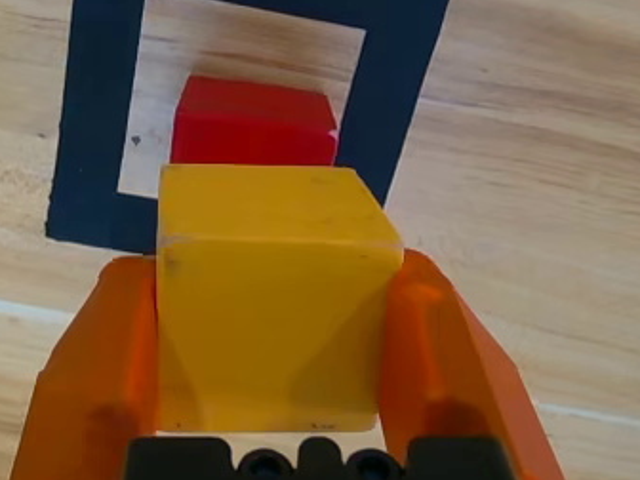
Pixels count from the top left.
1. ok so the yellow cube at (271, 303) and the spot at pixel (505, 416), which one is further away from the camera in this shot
yellow cube at (271, 303)
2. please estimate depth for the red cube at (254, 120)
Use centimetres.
18.4
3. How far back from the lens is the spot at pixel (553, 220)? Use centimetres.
24.1
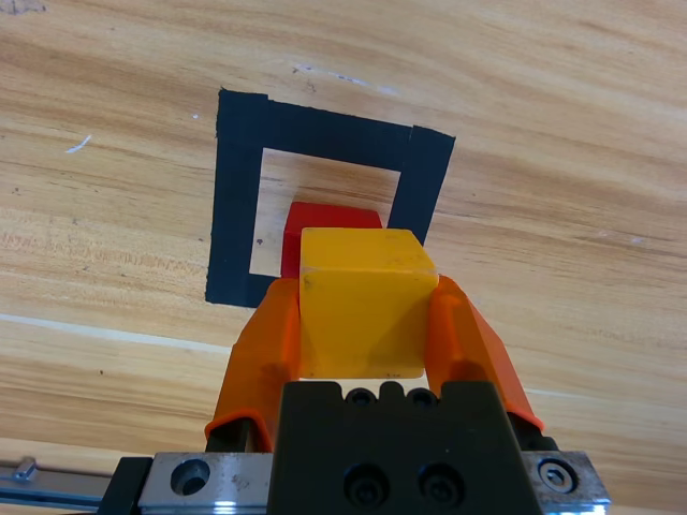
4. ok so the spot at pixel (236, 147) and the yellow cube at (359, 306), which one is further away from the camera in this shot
spot at pixel (236, 147)
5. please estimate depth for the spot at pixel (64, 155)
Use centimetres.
18.3
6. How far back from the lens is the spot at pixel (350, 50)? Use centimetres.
16.9
